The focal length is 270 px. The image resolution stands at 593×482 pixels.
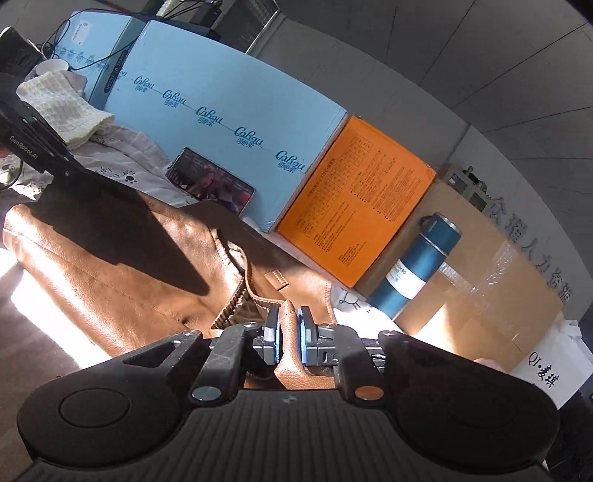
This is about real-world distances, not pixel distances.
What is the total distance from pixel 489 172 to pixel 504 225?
2.882 feet

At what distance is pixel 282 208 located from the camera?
52.3 cm

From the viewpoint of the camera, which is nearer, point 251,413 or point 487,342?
point 251,413

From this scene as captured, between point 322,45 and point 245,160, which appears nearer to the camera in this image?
point 245,160

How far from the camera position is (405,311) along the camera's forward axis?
1.716ft

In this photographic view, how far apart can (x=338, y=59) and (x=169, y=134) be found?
13.174 ft

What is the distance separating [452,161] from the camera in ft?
11.069

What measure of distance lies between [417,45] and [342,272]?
10.464 ft

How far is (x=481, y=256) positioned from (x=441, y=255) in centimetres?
12.6

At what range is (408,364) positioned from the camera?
0.221ft

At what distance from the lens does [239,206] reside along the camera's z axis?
498mm

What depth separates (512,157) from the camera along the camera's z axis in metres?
2.906

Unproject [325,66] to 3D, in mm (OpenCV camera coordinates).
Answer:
(589, -2686, 3451)

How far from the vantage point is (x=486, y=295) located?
443 mm

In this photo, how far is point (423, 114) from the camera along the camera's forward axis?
3336 millimetres

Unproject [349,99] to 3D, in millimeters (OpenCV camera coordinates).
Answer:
(916, -2137, 3526)

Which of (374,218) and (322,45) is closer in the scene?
(374,218)

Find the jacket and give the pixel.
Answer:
[122, 260]
